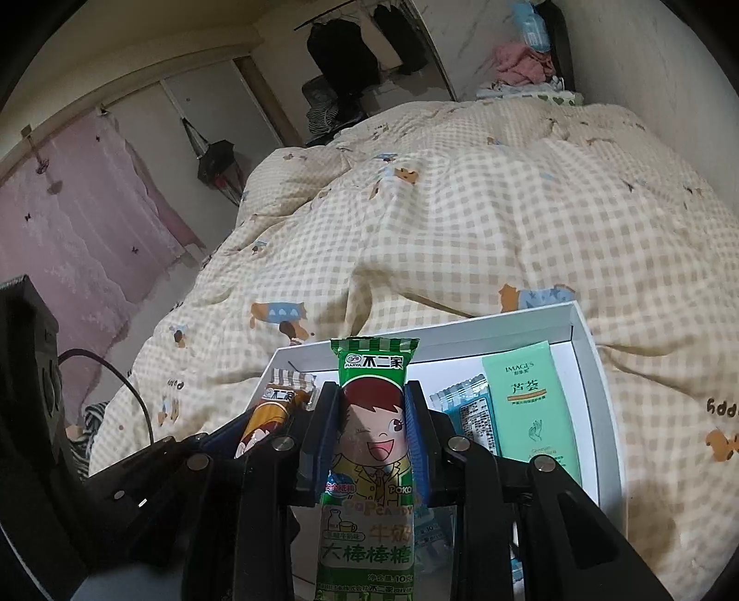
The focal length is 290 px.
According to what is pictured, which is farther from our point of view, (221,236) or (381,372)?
(221,236)

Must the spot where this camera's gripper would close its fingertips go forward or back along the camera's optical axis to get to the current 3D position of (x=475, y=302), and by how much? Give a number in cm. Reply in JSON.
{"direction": "forward", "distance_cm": 7.7}

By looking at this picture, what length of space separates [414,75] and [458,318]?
2409 mm

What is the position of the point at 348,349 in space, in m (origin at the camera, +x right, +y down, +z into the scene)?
(-0.011, 0.015, 0.129)

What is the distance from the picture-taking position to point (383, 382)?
0.393 ft

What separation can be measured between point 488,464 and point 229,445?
129 millimetres

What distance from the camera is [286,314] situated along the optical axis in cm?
29.2

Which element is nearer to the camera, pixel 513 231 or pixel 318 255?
pixel 513 231

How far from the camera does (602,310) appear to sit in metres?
0.16

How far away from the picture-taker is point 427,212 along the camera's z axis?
0.25 metres

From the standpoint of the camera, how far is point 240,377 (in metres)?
0.28

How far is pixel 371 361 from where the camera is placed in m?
0.13

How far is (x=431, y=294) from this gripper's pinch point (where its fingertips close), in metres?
0.12

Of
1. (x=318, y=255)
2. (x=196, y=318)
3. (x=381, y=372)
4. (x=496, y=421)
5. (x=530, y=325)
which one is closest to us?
(x=381, y=372)

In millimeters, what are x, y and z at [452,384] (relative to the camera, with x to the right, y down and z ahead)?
(58, 49, 197)

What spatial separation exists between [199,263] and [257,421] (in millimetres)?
1709

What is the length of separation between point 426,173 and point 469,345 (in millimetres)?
205

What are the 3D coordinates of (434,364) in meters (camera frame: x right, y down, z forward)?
(0.048, 0.038, 0.215)

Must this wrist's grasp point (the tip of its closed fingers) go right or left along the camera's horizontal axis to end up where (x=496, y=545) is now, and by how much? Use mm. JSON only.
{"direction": "right", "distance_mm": 24}

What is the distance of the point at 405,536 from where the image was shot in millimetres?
78

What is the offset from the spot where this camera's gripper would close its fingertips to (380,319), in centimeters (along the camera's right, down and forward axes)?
(0.6, -3.3, 13.8)

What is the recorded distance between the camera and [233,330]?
0.983 feet

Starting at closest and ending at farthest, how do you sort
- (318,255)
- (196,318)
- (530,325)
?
1. (530,325)
2. (318,255)
3. (196,318)

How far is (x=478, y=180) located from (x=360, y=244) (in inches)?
5.36

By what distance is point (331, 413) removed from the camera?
0.10 m

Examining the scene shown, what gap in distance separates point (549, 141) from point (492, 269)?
0.23 metres

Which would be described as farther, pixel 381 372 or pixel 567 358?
pixel 567 358
